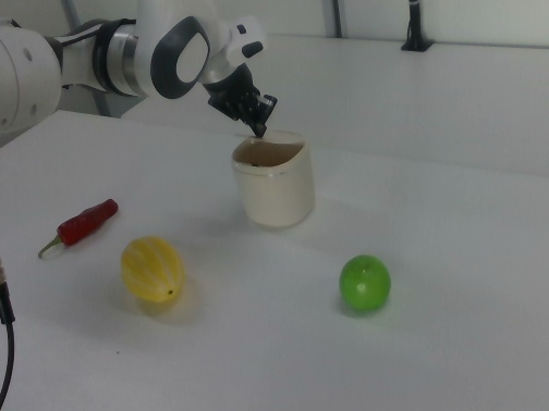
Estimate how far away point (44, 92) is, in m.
0.67
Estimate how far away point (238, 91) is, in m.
1.02
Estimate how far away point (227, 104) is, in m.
1.07
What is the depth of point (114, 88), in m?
0.90
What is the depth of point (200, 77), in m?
0.98
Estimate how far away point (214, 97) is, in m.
1.03
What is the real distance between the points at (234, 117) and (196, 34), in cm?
26.2
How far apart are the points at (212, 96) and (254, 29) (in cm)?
12.7
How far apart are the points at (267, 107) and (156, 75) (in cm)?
24.1
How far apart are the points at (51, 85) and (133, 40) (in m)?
0.20
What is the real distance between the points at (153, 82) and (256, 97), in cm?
23.1
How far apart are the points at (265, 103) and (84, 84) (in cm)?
28.1
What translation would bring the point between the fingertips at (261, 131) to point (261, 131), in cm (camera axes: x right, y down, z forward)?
0.2, 0.1, -1.7
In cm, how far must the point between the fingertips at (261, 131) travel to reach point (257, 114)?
5.3
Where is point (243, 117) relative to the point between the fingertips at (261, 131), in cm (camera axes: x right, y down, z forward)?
-2.7, -1.8, -4.5
